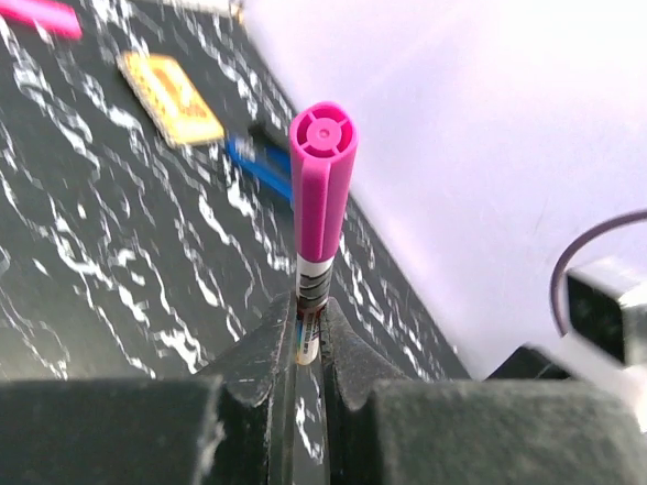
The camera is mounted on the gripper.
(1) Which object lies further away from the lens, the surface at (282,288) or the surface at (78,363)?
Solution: The surface at (282,288)
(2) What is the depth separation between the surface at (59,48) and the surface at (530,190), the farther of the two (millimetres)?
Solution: 210mm
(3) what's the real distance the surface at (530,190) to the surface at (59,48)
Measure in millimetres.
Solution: 582mm
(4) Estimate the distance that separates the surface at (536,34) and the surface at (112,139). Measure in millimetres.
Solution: 522mm
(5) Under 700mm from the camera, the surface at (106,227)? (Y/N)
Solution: Y
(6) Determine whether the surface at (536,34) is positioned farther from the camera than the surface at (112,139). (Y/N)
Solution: Y
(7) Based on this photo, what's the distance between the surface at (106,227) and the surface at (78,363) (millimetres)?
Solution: 113mm
